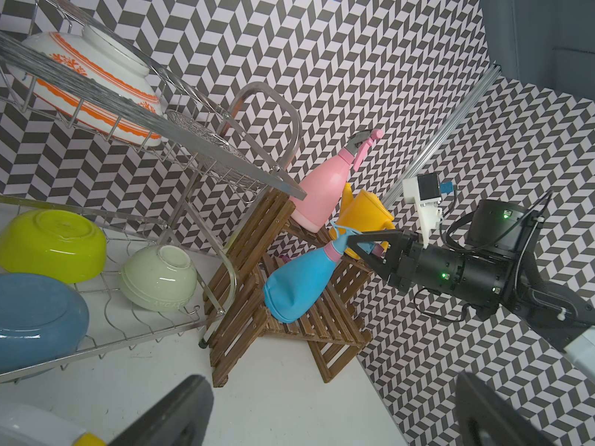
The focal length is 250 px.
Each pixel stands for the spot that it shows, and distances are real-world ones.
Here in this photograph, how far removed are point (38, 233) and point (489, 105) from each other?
1.13 m

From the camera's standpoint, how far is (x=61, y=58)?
24.6 cm

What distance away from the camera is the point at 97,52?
27.1 centimetres

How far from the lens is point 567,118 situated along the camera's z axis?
2.146ft

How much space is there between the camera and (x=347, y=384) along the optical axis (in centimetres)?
65.8

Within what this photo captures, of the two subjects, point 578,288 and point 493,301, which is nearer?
point 493,301

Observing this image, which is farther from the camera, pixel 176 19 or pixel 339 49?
pixel 339 49

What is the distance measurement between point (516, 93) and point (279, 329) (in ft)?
3.12

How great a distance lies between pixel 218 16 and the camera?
0.47 meters

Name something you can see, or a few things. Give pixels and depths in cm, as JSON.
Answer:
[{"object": "blue spray bottle", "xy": [299, 285], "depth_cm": 38.4}]

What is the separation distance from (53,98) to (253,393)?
490 mm

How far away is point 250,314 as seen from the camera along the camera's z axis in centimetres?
40.5

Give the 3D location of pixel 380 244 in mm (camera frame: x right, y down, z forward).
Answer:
(128, 32, 376)

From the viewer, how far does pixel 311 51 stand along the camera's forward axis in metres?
0.57

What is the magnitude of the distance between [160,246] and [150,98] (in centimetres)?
19.3

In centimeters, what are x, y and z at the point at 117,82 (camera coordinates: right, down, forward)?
(-19.0, -13.8, 27.6)

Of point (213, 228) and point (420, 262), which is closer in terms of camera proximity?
point (420, 262)

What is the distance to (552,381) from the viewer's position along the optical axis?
1.760 feet
